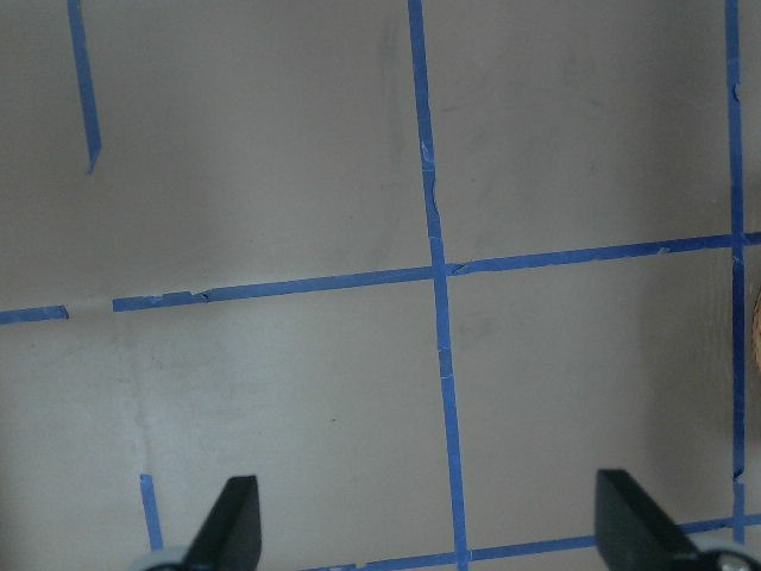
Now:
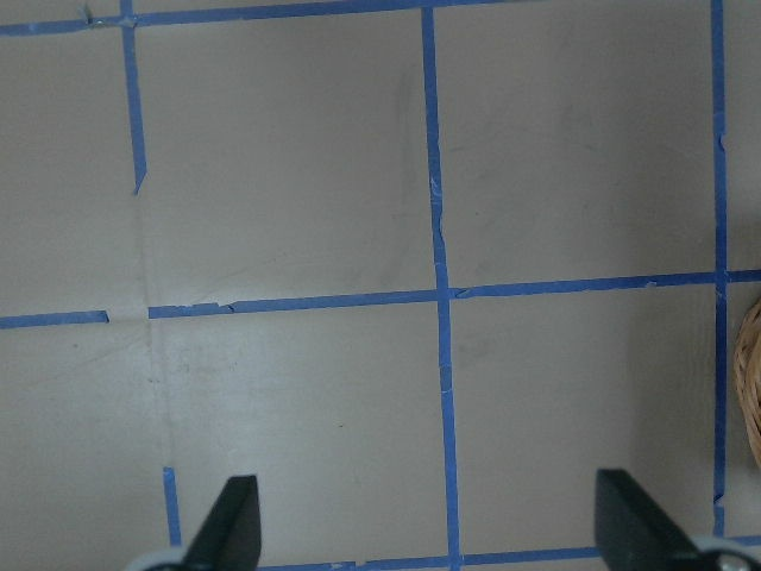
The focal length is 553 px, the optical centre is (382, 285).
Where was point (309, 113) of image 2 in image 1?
[282, 74]
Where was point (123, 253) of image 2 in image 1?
[80, 240]
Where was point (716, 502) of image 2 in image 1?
[736, 479]
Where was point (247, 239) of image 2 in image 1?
[220, 219]
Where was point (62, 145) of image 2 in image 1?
[3, 120]
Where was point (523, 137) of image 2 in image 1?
[522, 93]
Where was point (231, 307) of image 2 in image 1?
[205, 295]
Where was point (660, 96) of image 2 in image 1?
[669, 44]
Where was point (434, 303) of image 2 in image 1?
[430, 281]
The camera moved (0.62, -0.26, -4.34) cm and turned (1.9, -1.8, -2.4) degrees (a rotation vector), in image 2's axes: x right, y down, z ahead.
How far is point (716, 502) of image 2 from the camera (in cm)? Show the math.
Same point in image 1: (736, 479)
Lens distortion: small
Without the rotation = (736, 479) rotated by (-1.9, 1.8, 2.4) degrees = (757, 520)
Disparity in x = 757 - 716 = 41 px
Pixels from centre = 757 - 382 = 375 px
Depth = (focal length * move right - pixels from centre * move ahead) / disparity = (553 * 0.62 - 375 * (-4.34)) / 41 = (342.86 - (-1627.5)) / 41 = 1970.36 / 41 = 48.1 cm
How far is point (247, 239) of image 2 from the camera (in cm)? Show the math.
Same point in image 1: (220, 219)
Lens distortion: small
Without the rotation = (220, 219) rotated by (-1.9, 1.8, 2.4) degrees = (242, 232)
Disparity in y = 232 - 239 = -7 px, too small to triangulate
Depth ~ 46.4 cm
